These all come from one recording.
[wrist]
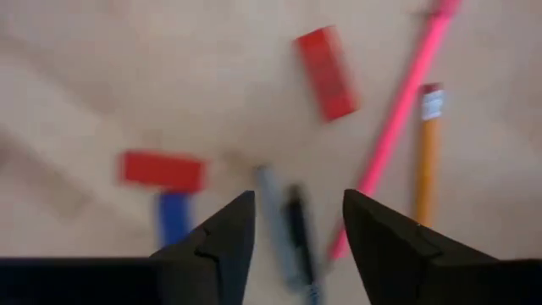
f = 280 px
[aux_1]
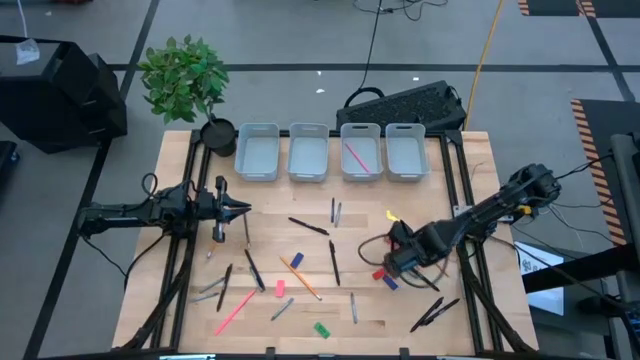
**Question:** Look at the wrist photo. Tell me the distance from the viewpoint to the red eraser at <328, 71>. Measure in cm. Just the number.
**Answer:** 15.7

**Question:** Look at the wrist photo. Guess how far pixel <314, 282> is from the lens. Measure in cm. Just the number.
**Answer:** 18.2

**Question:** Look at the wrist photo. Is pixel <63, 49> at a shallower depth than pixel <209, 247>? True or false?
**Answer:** False.

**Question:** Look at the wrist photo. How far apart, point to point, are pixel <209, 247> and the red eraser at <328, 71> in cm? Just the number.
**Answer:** 12.7

